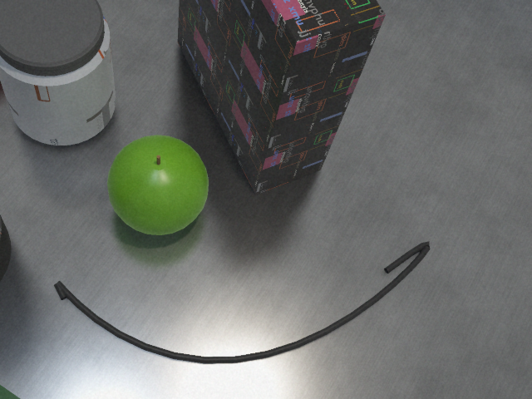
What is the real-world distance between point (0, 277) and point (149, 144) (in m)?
0.145

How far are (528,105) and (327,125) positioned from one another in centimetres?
23.3

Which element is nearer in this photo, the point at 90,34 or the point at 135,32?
the point at 90,34

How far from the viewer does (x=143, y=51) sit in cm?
66.1

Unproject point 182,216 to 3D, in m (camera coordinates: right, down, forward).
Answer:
(-0.060, 0.012, 0.550)

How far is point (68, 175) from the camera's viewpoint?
0.603m

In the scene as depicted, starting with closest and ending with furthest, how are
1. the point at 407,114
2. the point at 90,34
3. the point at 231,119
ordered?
the point at 90,34
the point at 231,119
the point at 407,114

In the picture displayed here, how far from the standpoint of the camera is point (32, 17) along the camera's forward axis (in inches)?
20.81

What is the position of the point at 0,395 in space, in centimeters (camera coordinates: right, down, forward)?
(-18.2, 13.4, 52.4)

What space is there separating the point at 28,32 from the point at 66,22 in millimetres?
27

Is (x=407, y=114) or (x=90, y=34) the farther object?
(x=407, y=114)

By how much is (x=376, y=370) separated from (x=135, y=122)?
0.275 m

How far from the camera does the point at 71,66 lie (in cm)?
52.5

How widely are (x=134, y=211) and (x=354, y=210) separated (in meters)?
0.183

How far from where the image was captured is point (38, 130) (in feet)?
1.928

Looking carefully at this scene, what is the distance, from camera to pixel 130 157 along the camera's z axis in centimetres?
54.5

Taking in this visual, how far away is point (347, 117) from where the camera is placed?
0.659 meters

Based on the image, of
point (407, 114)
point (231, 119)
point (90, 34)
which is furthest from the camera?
point (407, 114)

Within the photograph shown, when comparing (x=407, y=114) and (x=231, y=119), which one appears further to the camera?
(x=407, y=114)

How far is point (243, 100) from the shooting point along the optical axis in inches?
21.94

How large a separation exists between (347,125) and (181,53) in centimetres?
15.6

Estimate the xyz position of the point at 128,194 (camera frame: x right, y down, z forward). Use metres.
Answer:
(-0.097, -0.003, 0.539)

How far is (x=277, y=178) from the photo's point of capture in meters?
0.605
